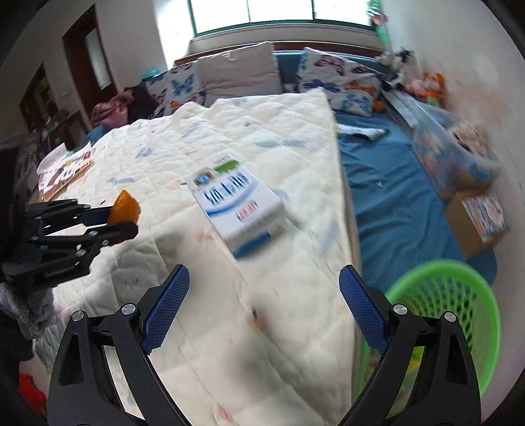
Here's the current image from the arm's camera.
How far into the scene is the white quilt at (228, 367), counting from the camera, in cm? 12.9 cm.
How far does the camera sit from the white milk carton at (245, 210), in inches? 7.0 in.
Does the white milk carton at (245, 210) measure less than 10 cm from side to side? Yep.
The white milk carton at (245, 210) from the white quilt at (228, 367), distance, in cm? 13.9 cm.
